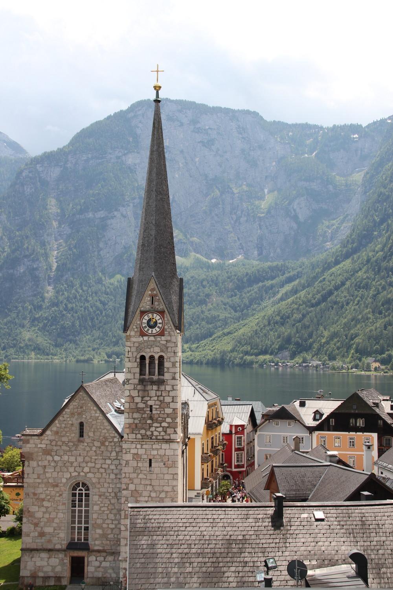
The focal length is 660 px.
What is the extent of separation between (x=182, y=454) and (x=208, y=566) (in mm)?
13004

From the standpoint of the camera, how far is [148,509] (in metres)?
22.7

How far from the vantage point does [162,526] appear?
22141 mm

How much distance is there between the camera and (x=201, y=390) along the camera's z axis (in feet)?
198

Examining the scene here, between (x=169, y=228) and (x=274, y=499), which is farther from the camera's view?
(x=169, y=228)

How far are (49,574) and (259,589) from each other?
22.9m

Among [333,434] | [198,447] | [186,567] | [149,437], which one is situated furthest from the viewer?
[333,434]

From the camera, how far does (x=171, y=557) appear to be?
21078 mm

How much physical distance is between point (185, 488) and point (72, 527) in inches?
272

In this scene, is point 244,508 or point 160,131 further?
point 160,131

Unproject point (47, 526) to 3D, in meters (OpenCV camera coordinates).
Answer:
(-7.04, 10.94, 31.30)

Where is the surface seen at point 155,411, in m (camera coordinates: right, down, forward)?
(-1.93, 5.52, 31.42)

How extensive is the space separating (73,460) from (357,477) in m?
13.5

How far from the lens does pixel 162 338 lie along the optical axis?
31.9 metres

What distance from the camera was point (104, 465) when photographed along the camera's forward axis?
31.5 m

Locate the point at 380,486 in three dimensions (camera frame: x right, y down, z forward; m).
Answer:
(8.84, 9.20, 31.77)

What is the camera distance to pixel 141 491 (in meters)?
31.0

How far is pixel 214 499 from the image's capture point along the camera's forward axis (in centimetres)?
5209

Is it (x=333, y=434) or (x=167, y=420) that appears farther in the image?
(x=333, y=434)

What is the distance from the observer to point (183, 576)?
20.6 meters

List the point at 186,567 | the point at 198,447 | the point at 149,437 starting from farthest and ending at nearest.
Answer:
the point at 198,447
the point at 149,437
the point at 186,567

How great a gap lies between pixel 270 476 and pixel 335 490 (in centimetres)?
615

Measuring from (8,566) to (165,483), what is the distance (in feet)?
32.3
